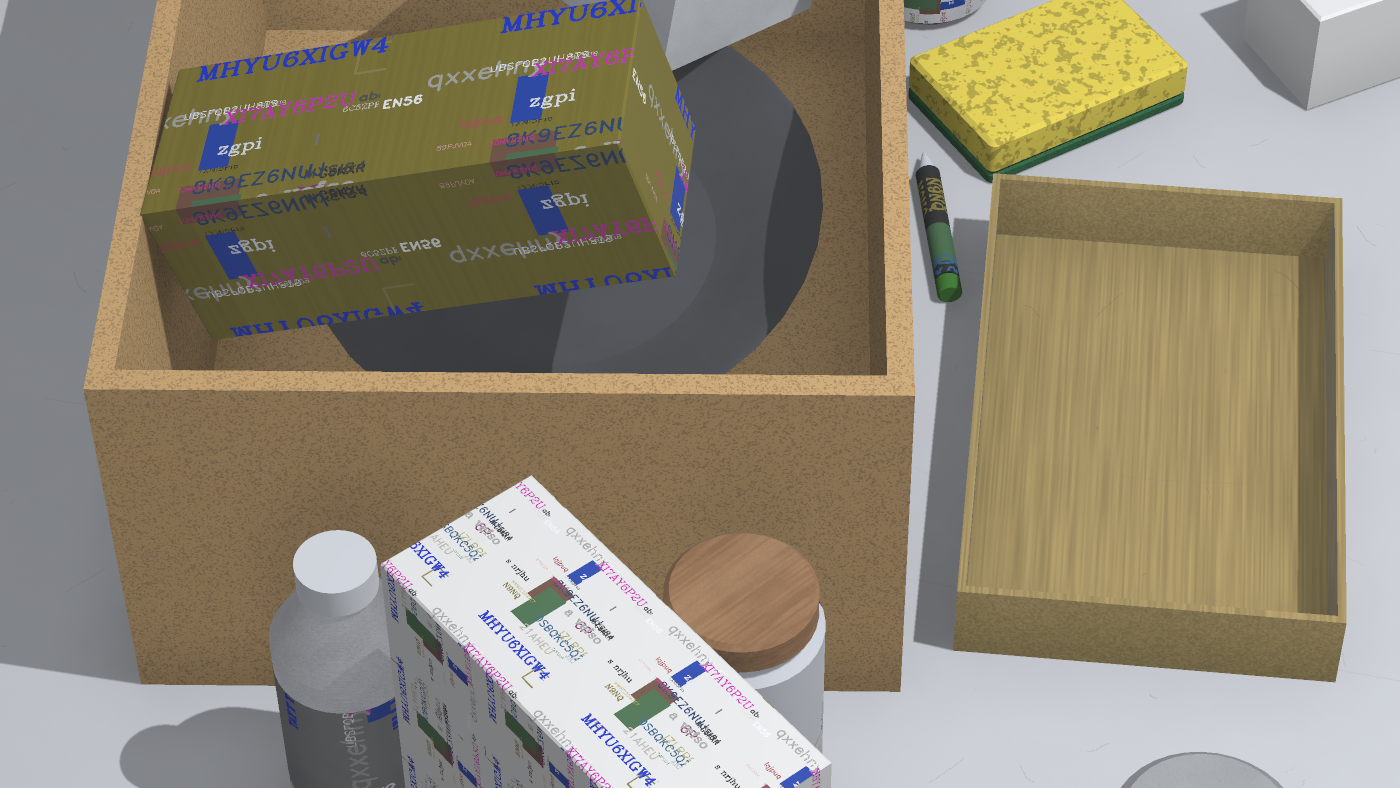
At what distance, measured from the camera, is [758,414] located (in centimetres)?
129.9

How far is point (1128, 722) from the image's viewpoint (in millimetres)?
1403

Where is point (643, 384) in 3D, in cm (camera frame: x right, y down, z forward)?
(-2.0, -0.3, 129.6)

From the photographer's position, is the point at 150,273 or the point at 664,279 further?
the point at 664,279

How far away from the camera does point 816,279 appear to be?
1.568m

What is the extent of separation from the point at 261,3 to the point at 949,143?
0.326m

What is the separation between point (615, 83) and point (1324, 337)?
14.90 inches

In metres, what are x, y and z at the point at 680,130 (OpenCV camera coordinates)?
(-0.008, -0.102, 1.385)

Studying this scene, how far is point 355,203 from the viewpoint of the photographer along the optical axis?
4.403 feet

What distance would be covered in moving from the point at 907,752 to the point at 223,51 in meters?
0.437

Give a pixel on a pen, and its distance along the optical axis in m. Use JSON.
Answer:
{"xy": [938, 231], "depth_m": 1.577}

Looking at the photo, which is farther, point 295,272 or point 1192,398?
point 1192,398

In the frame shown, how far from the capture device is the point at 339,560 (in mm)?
1291

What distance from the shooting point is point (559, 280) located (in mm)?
1364

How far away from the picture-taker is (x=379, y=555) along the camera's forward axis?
1.361m

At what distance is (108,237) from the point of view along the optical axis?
159.5 centimetres

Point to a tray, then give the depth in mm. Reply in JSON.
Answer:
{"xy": [1158, 430], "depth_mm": 1505}

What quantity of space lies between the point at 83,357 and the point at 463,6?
26.0 cm

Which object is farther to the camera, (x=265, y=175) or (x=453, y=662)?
(x=265, y=175)
